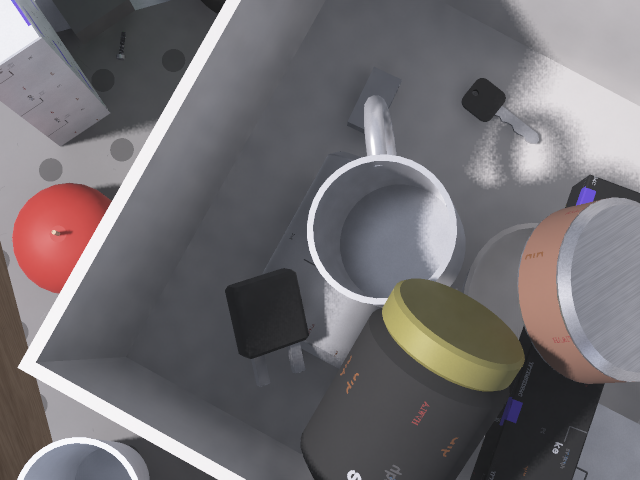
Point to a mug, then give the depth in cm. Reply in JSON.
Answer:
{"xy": [383, 220], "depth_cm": 60.8}

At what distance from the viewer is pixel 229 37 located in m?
0.498

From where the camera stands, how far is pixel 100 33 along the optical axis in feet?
2.314

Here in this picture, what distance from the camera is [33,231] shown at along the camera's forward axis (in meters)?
0.635

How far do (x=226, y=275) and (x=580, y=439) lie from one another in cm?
24.4

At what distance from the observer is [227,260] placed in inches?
27.13

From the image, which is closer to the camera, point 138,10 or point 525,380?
point 525,380

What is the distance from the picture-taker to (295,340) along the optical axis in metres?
0.595

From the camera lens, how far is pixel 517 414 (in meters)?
0.550

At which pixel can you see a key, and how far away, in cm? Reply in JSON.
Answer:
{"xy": [493, 107], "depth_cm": 69.4}

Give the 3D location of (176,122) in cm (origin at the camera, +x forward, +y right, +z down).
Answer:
(48.6, -6.2, -5.1)

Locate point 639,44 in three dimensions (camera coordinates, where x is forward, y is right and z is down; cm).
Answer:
(60.7, 17.3, -10.6)

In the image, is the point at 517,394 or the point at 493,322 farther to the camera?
the point at 517,394

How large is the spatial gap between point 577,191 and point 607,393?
142mm

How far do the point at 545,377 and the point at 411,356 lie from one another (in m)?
0.111

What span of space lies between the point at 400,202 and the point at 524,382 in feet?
0.396

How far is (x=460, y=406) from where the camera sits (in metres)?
0.469

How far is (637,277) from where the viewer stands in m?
0.512

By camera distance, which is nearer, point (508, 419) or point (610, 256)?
point (610, 256)
